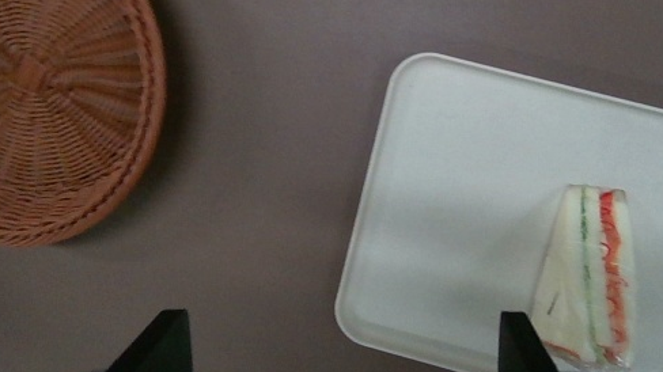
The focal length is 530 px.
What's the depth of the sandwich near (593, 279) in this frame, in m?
0.446 m

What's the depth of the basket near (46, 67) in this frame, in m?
0.475 m

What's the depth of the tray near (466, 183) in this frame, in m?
0.459 m

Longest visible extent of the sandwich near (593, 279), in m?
0.155 m

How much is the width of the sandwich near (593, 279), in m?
0.076 m

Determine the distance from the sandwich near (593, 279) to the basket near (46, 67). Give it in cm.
51.8 cm

